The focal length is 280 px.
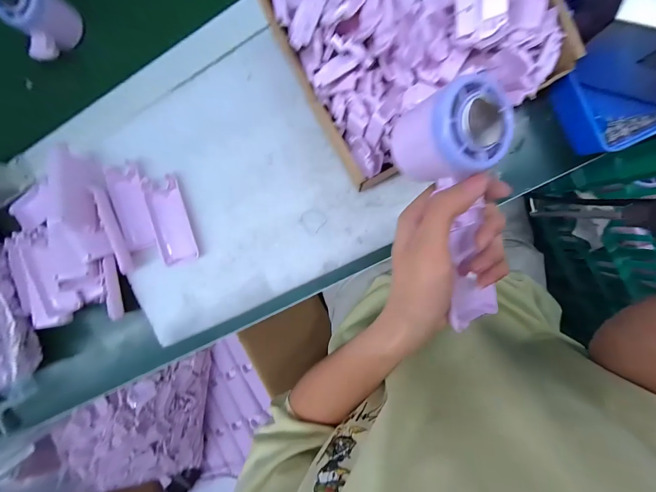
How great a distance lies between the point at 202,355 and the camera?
1.743 feet

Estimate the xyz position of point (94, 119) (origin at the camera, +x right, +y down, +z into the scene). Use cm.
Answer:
(-27.8, -15.1, 33.4)

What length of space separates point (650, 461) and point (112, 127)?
549mm

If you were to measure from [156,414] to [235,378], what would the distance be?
0.150m

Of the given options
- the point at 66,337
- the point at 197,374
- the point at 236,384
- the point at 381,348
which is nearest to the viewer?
the point at 381,348

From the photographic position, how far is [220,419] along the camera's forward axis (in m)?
0.590

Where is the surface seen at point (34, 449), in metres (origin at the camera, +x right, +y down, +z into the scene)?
(-0.505, 0.350, 0.482)

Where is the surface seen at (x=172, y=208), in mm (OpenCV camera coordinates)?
(-185, -44, 334)

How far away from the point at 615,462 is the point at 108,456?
604mm

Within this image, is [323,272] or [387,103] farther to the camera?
[323,272]

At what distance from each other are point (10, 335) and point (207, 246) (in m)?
0.271

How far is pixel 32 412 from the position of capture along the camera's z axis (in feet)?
1.310

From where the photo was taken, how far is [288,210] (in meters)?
0.325

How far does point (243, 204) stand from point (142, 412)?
1.257ft

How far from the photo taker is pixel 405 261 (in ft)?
0.634

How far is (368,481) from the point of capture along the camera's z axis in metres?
0.178

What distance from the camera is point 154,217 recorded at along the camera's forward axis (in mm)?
333

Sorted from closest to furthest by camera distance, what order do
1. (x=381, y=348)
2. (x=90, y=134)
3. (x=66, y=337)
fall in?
(x=381, y=348) < (x=90, y=134) < (x=66, y=337)

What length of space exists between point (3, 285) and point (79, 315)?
8.7 cm

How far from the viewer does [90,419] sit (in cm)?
43.2

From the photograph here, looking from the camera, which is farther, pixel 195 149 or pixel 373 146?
pixel 195 149

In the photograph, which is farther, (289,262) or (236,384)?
(236,384)

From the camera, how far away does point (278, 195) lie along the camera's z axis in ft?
1.081
